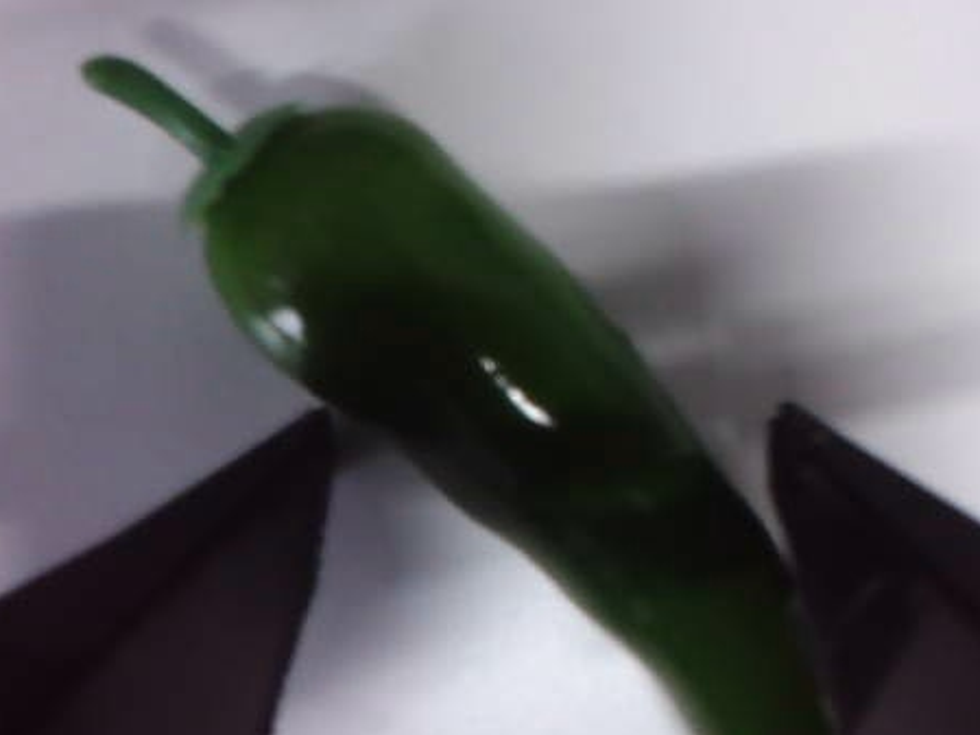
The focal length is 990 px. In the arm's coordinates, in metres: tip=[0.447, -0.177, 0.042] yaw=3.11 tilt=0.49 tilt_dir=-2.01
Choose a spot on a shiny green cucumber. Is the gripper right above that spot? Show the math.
Shiny green cucumber: at (472, 374)
Where the gripper would land: (551, 441)
Offset right in the picture ≈ -0.012 m
Offset up in the picture ≈ 0.010 m
Picture right, in the arm's axes = (cos(yaw), sin(yaw)) = (cos(3.11), sin(3.11)) = (-1.000, 0.032)
Picture up, in the arm's axes = (-sin(yaw), cos(yaw)) = (-0.032, -1.000)
Move = offset right × picture right + offset up × picture up = -0.012 × (-1.000, 0.032) + 0.010 × (-0.032, -1.000) = (0.012, -0.010) m
Goal = tip + move = (0.447, -0.177) + (0.012, -0.010) = (0.459, -0.187) m
Length of the move = √(0.012² + (-0.010)²) = 0.016 m
Lined up (within 0.02 m)? 0.016 < 0.02, so yes
